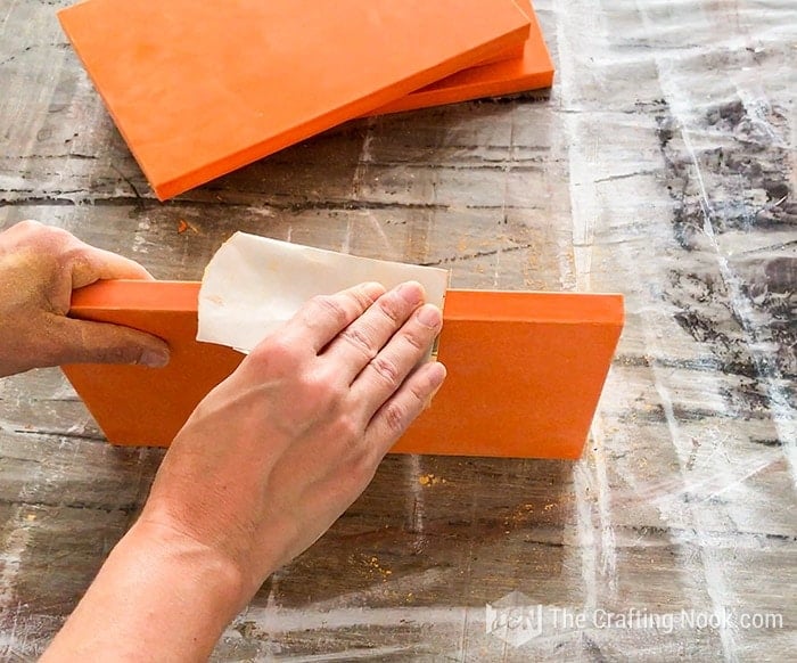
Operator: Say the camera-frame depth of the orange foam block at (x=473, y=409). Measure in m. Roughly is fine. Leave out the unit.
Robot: 0.64
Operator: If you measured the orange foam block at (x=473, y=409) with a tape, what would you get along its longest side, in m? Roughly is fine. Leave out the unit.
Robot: 0.28
